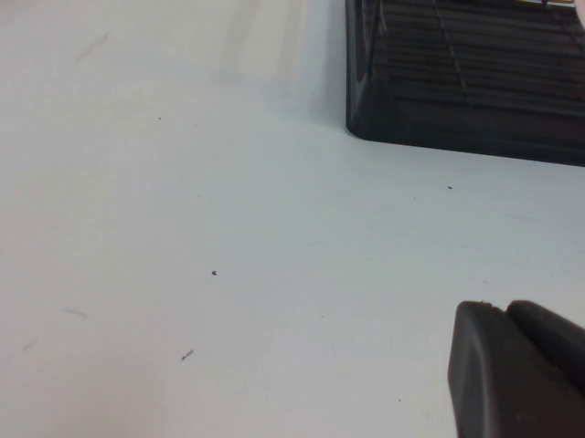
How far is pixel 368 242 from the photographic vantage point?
0.32m

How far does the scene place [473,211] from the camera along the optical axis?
1.132ft

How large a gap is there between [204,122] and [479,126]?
0.19 metres

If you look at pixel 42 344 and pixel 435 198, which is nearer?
pixel 42 344

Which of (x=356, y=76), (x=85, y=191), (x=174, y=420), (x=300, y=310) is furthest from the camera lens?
(x=356, y=76)

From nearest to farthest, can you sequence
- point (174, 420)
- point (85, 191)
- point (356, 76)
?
point (174, 420)
point (85, 191)
point (356, 76)

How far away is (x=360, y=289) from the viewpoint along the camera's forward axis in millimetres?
296

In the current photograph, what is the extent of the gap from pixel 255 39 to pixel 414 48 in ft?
0.47

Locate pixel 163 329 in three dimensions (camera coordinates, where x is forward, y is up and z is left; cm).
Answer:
(27.4, -5.2, 6.4)

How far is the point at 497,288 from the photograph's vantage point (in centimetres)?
30.0

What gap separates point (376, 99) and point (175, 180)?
0.475ft

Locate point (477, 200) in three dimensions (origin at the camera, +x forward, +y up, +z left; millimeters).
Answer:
(353, 15, -116)

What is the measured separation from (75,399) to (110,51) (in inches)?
12.74

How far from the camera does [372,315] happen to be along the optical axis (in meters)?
0.28

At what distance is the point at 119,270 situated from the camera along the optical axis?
300 millimetres

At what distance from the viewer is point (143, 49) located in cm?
47.8

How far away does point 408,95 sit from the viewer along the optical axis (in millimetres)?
382

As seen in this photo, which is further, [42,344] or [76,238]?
[76,238]

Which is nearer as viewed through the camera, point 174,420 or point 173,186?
point 174,420

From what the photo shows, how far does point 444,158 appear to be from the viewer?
0.39 m

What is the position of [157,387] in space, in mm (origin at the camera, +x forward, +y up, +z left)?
(251, -73, 61)

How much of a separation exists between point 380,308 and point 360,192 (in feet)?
0.30

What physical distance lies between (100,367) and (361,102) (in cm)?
23.8
